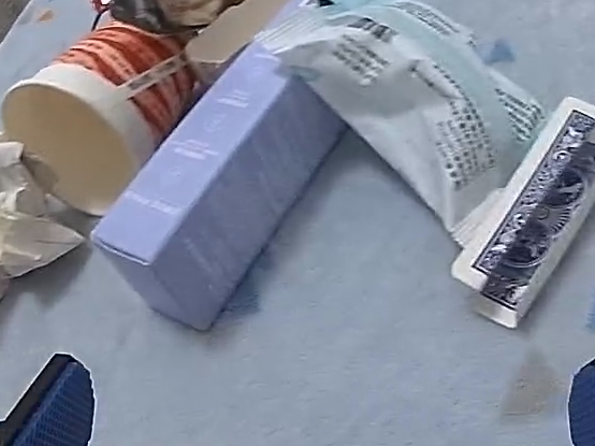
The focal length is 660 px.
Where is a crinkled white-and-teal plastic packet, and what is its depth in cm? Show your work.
Location: (419, 101)
Edges: (360, 137), (465, 30)
Apparent size = sqrt((465 - 360)^2 + (137 - 30)^2) = 150 px
True size: about 5.5 cm
Distance from the camera = focal length * true size / apparent size = 660 * 5.5 / 150 = 24.2 cm
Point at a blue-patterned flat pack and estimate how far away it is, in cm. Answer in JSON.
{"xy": [537, 214], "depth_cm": 20.2}
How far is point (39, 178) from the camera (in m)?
0.27
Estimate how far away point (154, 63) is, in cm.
26.3
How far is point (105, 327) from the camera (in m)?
0.24
